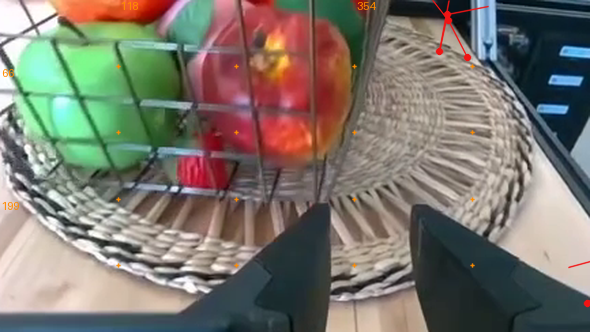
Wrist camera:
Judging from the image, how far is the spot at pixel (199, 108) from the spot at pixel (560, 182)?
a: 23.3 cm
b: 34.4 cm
a: 23.3 cm
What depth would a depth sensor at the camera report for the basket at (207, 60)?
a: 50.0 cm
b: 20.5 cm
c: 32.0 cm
b: 20.5 cm
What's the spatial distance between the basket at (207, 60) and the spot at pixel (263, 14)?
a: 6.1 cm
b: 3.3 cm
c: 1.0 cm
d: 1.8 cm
b: 3.3 cm
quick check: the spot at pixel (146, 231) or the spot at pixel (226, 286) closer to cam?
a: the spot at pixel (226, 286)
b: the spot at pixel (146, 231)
a: the spot at pixel (226, 286)
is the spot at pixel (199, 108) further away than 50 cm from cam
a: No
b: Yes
a: No
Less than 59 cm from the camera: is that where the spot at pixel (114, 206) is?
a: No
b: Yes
b: Yes
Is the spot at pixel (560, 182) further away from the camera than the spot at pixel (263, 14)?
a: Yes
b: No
a: Yes
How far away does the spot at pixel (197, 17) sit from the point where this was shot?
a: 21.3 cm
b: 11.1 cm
a: 21.3 cm
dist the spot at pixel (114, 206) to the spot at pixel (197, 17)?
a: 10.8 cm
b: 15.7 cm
a: 10.8 cm
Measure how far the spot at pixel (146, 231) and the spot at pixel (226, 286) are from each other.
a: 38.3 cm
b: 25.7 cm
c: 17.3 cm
c: 17.3 cm
